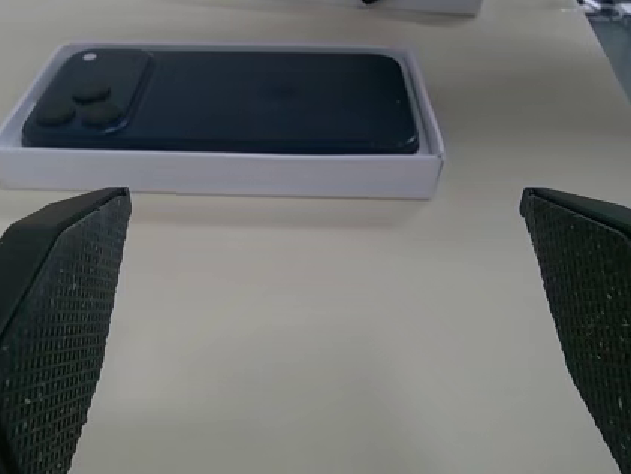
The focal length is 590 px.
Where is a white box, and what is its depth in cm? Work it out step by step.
Location: (214, 172)
Edge pixels: (10, 115), (436, 124)
Span in the image = √((436 - 10)² + (124 - 115)²) = 426 px
Real span ≈ 17.8 cm
Distance = focal length × real span / span in the image = 590 × 17.8 / 426 = 24.7 cm
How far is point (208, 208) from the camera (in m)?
0.23
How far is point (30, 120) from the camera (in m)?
0.25
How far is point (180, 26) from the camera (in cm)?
36.6
